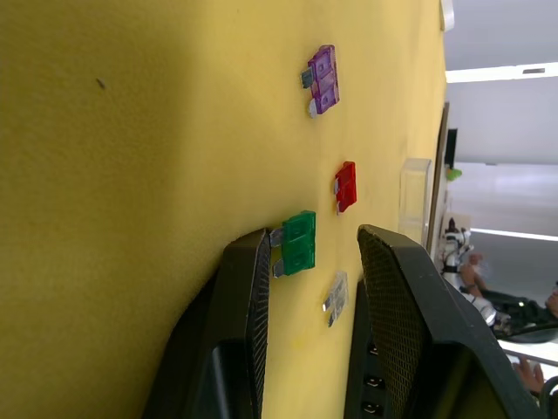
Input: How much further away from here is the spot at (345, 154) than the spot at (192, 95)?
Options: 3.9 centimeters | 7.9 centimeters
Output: 7.9 centimeters
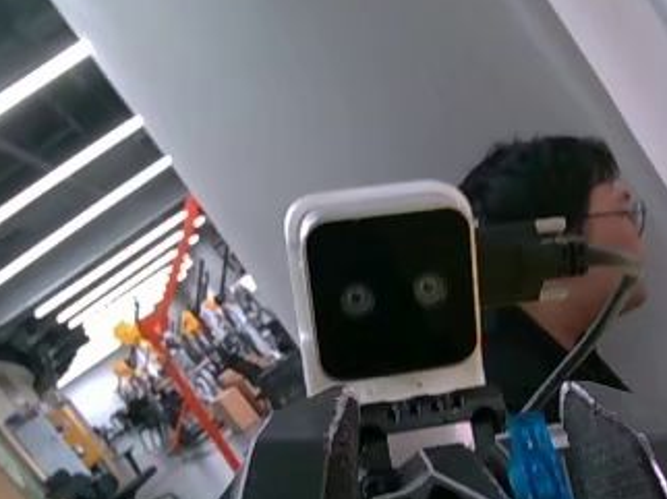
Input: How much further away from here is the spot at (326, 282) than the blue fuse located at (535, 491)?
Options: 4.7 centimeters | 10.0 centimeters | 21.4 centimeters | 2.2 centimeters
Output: 10.0 centimeters
